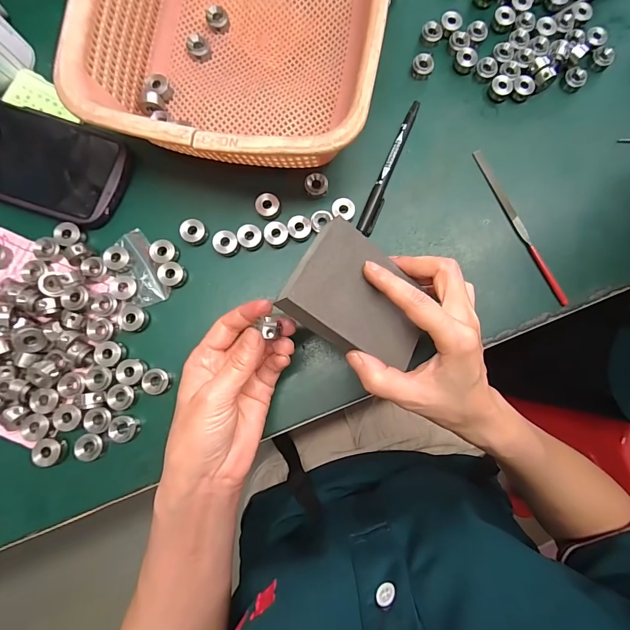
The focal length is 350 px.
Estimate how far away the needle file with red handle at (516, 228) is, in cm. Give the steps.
Opposite edges: (474, 152), (565, 306)
True span: about 15.8 cm
Span in pixels = sqrt((565 - 474)^2 + (306 - 152)^2) = 179 px
Distance from the camera = focal length * true span / span in pixels = 350 * 15.8 / 179 = 30.9 cm
